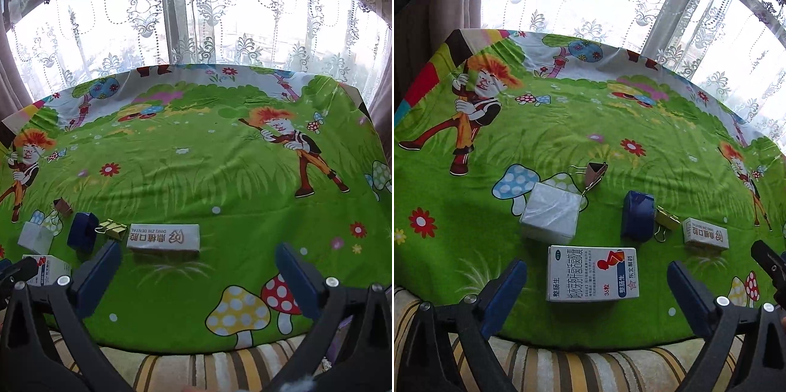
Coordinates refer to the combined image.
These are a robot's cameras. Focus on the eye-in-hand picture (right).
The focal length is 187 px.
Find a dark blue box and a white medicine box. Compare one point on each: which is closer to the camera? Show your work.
Dark blue box: pixel (638, 216), depth ≈ 18.1 cm
White medicine box: pixel (592, 273), depth ≈ 12.8 cm
Depths: 12.8 < 18.1
Closer: white medicine box
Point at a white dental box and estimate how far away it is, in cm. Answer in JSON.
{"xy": [705, 237], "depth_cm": 20.2}
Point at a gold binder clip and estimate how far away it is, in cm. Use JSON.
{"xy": [665, 223], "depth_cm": 20.7}
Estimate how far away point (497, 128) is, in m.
0.219
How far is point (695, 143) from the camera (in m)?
0.335
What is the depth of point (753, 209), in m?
0.299
